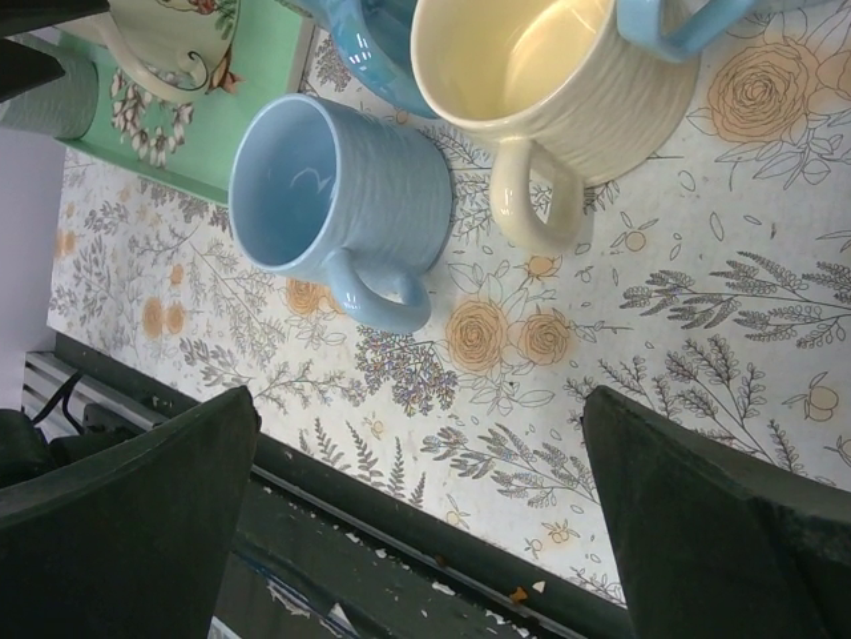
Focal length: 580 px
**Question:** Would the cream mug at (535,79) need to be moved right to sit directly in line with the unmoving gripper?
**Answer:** No

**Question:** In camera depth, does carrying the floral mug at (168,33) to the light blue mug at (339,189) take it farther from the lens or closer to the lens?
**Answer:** Closer

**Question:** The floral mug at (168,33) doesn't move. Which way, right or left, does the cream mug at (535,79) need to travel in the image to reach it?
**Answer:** Left

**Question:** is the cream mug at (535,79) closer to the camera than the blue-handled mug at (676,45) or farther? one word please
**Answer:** Farther

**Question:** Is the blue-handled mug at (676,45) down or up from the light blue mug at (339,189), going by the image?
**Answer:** Up

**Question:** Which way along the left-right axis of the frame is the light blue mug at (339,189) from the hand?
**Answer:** Left

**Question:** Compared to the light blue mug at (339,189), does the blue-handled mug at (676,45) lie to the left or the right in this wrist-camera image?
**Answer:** Right

